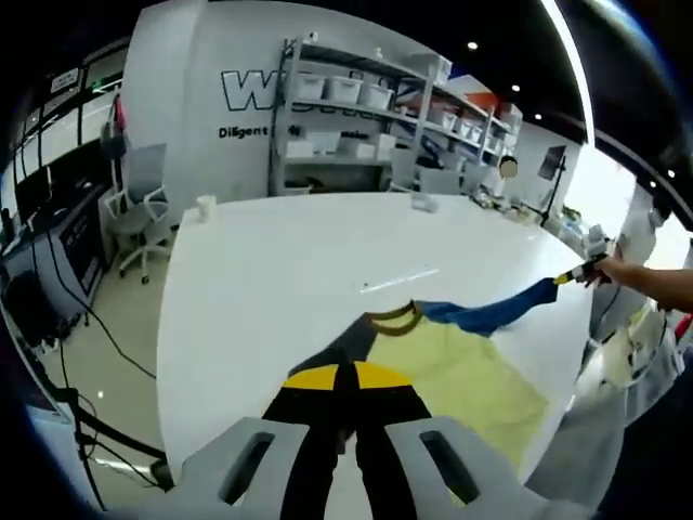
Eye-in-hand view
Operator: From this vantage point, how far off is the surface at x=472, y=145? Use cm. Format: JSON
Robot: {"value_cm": 325.4}
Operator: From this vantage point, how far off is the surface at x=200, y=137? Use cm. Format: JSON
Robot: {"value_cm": 170.4}
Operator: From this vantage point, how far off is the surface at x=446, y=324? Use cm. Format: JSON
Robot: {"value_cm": 46.7}
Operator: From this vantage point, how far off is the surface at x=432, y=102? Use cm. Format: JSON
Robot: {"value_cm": 278.9}
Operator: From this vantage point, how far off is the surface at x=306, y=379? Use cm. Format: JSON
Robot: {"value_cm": 9.0}
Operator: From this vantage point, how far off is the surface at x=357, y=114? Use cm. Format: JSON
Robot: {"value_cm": 245.2}
